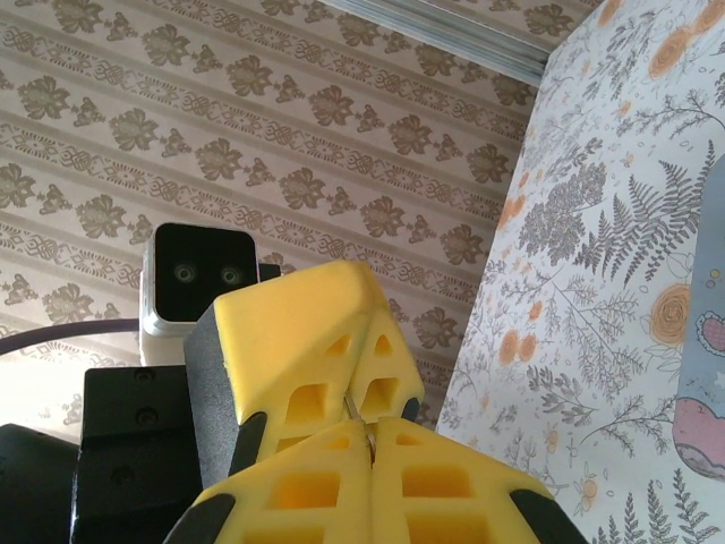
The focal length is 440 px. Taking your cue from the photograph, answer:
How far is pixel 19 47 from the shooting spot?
658 mm

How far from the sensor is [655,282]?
11.78 inches

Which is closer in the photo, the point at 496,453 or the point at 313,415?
the point at 313,415

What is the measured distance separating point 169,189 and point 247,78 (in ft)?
0.701

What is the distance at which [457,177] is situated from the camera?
724 mm

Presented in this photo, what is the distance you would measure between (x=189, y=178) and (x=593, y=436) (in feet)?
2.054

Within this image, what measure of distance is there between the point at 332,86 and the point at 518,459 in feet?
1.949

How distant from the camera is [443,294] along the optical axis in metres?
0.715

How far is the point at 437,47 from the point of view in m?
0.726

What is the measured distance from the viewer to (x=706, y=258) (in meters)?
0.173

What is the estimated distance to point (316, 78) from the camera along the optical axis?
707 millimetres

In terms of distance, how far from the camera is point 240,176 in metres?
0.689

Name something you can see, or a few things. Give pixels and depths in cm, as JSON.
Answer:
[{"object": "key", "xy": [352, 407], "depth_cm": 10.2}]

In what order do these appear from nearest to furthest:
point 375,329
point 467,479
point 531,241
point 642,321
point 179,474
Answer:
point 467,479 < point 375,329 < point 179,474 < point 642,321 < point 531,241

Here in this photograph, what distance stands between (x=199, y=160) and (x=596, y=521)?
66.1 cm

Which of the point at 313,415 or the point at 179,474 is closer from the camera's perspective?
the point at 313,415

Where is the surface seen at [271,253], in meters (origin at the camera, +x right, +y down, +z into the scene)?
(-0.147, -0.029, 0.689)

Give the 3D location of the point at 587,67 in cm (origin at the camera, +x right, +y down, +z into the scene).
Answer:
(26.0, -24.0, 51.4)
